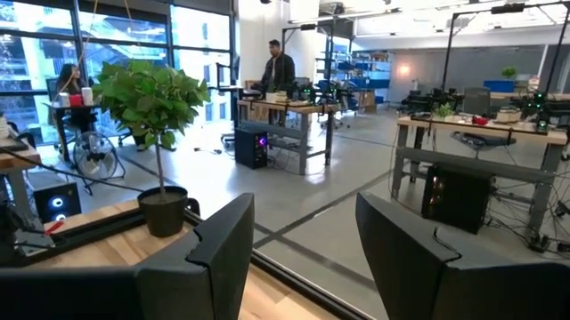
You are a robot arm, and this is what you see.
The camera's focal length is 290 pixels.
farthest of the point at x=267, y=246 and the point at x=278, y=74	The point at x=278, y=74.
distance the point at x=56, y=213 to the point at x=361, y=36	5.13 metres.
distance from the point at x=283, y=197 to the point at x=278, y=74	1.96 metres.
distance from the point at x=409, y=54 to the point at x=267, y=246	4.45 metres.
the point at x=283, y=197 depth (from camera)	3.02 metres.
the point at x=409, y=54 distance from lens	5.07 metres.
